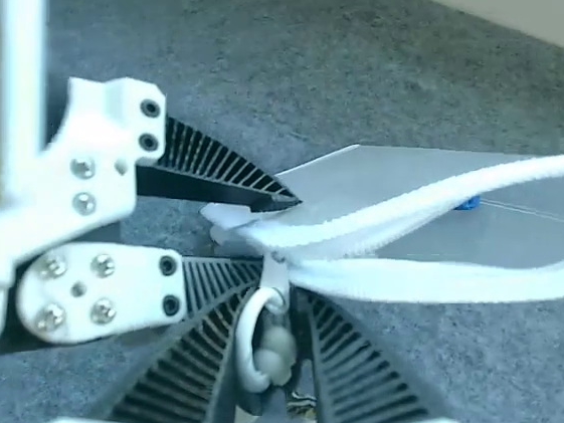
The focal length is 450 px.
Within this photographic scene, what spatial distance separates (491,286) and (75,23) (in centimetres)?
44.0

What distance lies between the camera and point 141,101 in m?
0.15

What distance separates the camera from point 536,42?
16.91 inches

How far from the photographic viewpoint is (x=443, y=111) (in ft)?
1.23

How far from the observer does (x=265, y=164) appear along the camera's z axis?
13.33 inches

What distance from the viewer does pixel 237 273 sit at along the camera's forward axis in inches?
5.96

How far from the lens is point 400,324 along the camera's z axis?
27.3 cm

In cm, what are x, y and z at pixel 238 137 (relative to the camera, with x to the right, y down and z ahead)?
(-3.3, -5.8, 35.3)

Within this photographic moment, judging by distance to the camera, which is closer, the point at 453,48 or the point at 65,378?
the point at 65,378

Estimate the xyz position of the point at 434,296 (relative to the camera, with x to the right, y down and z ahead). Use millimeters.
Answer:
(37, 21, 109)

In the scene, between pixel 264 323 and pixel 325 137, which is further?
pixel 325 137

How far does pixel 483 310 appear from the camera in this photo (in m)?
0.28

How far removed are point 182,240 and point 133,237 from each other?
0.03 metres

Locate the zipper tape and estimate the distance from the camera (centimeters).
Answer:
(445, 192), 10.9 centimeters

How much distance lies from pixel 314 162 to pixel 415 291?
0.23 meters

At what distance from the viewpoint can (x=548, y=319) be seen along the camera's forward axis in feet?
0.91

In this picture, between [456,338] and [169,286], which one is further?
[456,338]

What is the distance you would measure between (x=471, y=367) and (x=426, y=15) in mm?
343
